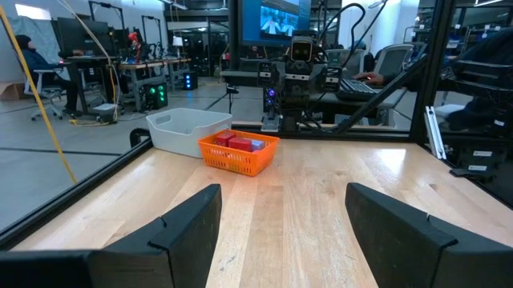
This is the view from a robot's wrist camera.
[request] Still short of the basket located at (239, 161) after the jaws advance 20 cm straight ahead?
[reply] yes
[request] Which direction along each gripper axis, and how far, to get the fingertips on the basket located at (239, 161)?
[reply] 51 mm left, 151 mm down, 386 mm forward
